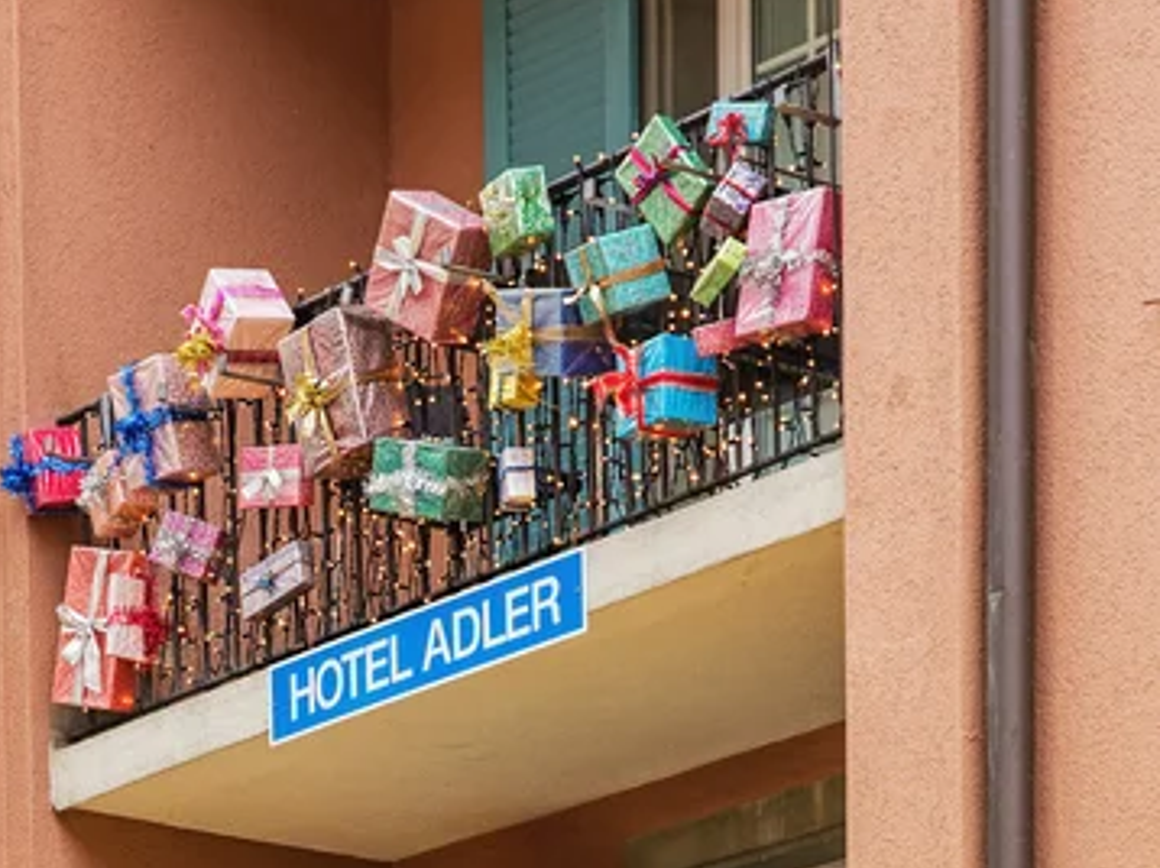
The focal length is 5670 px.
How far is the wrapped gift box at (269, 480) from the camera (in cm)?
1444.5
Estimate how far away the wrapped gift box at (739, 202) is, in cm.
1309.4
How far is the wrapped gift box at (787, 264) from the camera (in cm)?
1284.4
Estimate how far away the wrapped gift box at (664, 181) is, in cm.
1326.6
